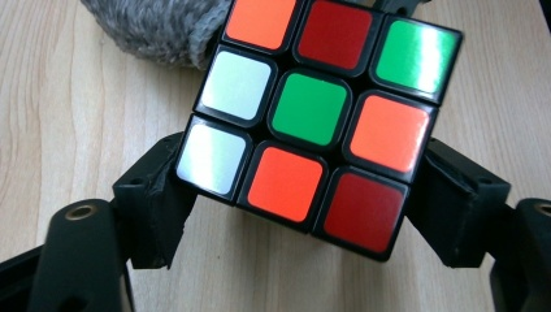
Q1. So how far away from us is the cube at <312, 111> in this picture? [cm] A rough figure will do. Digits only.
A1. 6

